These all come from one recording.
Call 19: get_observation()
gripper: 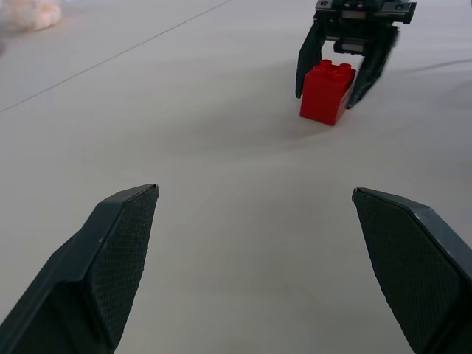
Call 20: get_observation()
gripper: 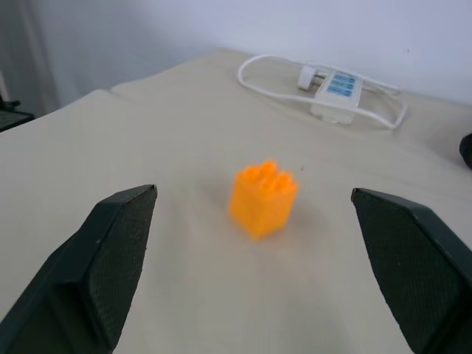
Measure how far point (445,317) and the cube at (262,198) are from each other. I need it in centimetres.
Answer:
They're about 14.5 centimeters apart.
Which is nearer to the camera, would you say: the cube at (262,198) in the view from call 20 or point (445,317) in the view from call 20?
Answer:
Point (445,317) in the view from call 20 is closest.
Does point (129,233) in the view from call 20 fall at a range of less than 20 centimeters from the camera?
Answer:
Yes.
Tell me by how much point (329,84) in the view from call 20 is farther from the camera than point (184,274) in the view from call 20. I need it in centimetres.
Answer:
I'd say 30.5 centimeters.
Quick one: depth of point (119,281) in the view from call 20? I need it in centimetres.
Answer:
The camera is 6.9 centimeters from point (119,281) in the view from call 20.
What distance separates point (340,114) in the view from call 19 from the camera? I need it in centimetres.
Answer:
The camera is 25.3 centimeters from point (340,114) in the view from call 19.
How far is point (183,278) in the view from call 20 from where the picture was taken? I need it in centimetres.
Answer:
Estimated at 17.1 centimeters.
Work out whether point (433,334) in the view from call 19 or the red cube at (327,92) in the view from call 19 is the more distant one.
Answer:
The red cube at (327,92) in the view from call 19, by depth.
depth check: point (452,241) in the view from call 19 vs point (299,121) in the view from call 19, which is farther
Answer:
Point (299,121) in the view from call 19 sits farther back.
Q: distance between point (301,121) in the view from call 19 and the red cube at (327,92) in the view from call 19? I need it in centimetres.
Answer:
Estimated: 3.5 centimeters.
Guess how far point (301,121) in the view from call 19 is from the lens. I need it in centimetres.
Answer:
26.2 centimeters from the camera.
